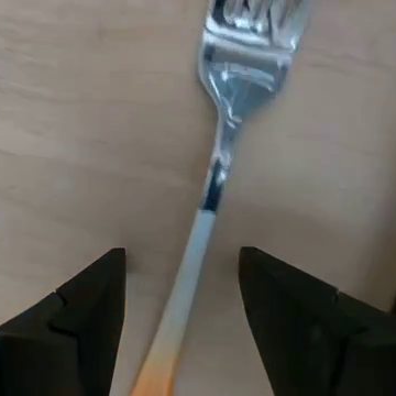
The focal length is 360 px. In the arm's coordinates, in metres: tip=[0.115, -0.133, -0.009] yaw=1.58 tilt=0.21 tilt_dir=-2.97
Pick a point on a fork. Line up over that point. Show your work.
Fork: at (217, 181)
Spot straight below the gripper: (180, 256)
Error right in the image ≈ 0.010 m
Error up in the image ≈ 0.024 m
Image right, in the arm's axes = (cos(yaw), sin(yaw)) = (cos(1.58), sin(1.58)) = (-0.009, 1.000)
Image up, in the arm's axes = (-sin(yaw), cos(yaw)) = (-1.000, -0.009)
Move = error right × image right + error up × image up = 0.010 × (-0.009, 1.000) + 0.024 × (-1.000, -0.009) = (-0.024, 0.010) m
Goal = tip + move = (0.115, -0.133) + (-0.024, 0.010) = (0.091, -0.123) m
Distance to move = √((-0.024)² + 0.010²) = 0.026 m
Lined up before moving (within 0.02 m)? 0.026 ≥ 0.02, so no
